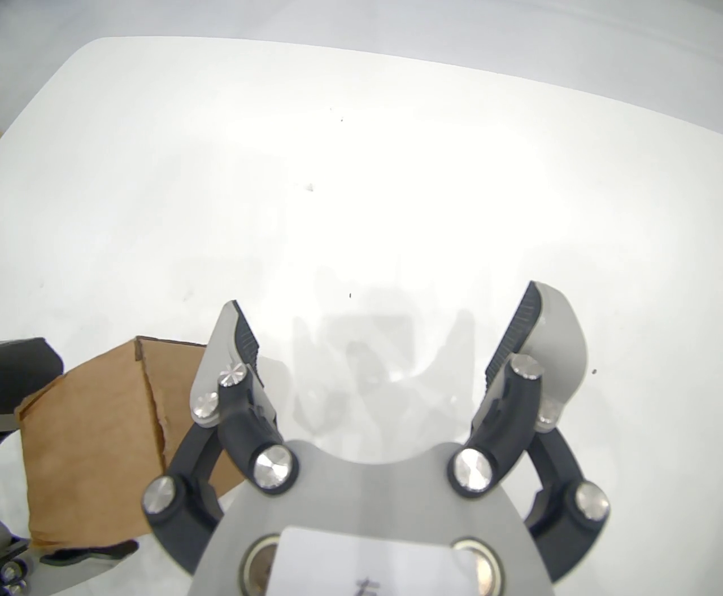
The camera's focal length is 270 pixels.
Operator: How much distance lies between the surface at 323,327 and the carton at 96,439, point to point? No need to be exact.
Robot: about 134 mm
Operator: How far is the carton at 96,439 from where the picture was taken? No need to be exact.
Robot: about 112 mm
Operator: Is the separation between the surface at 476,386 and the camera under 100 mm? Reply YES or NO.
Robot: NO
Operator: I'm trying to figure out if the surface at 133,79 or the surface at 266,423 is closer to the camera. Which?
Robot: the surface at 266,423
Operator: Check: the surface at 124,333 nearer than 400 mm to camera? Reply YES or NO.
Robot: YES
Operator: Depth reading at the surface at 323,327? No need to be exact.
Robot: about 201 mm
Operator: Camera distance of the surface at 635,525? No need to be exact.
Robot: about 148 mm
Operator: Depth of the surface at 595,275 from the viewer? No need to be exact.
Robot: about 196 mm
